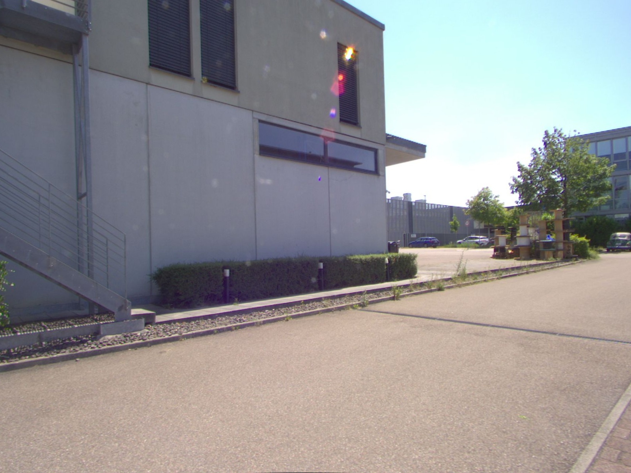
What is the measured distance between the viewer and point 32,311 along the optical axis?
6988 millimetres

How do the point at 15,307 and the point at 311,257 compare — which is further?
the point at 311,257

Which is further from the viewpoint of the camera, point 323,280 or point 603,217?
point 603,217

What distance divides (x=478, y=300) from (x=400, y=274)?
3.65 metres

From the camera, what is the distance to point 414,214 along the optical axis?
80403 millimetres

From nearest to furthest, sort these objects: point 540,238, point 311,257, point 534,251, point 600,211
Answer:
1. point 311,257
2. point 540,238
3. point 534,251
4. point 600,211

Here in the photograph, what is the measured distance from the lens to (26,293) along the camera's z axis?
698 centimetres

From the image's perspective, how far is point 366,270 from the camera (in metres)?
11.8

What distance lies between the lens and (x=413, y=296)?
35.0 feet

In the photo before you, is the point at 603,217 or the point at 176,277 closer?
the point at 176,277

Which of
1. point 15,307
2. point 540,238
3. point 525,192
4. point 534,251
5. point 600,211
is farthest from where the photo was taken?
point 600,211

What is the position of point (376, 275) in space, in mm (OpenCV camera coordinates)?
(1920, 1190, 12272)

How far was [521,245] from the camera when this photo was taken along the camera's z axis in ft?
79.4

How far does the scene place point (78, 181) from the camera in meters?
7.53

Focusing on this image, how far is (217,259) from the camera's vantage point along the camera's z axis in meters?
9.70

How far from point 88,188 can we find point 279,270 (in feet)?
14.7

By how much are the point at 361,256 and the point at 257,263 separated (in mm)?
3814

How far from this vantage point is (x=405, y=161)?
17286 millimetres

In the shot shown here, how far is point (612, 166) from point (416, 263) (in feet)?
123

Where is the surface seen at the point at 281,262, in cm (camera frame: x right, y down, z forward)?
(-84, 62, 955)

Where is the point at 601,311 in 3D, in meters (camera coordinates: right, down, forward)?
(5.60, 1.43, 7.80)

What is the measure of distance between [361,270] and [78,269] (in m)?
7.44

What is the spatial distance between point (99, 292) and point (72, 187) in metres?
2.94
